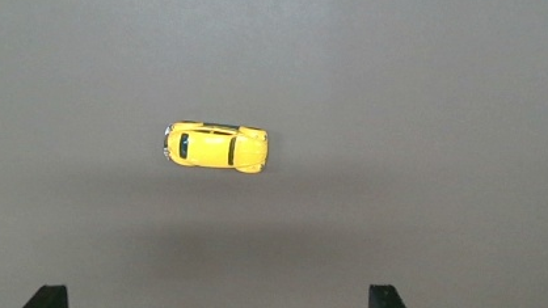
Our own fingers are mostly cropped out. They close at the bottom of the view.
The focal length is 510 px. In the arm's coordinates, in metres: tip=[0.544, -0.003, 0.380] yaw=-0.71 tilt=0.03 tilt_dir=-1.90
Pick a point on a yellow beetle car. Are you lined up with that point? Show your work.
Yellow beetle car: pixel (209, 144)
Spot straight below the gripper: (239, 121)
Gap right in the picture ≈ -0.030 m
Gap up in the picture ≈ -0.018 m
Picture right, in the arm's axes = (cos(yaw), sin(yaw)) = (cos(-0.71), sin(-0.71)) = (0.758, -0.652)
Picture up, in the arm's axes = (-sin(yaw), cos(yaw)) = (0.652, 0.758)
Move = gap right × picture right + gap up × picture up = -0.030 × (0.758, -0.652) + (-0.018) × (0.652, 0.758) = (-0.034, 0.006) m
New position = tip + move = (0.544, -0.003) + (-0.034, 0.006) = (0.510, 0.003) m
Distance to move = √((-0.034)² + 0.006²) = 0.035 m
Lined up (within 0.02 m)? 0.035 ≥ 0.02, so no
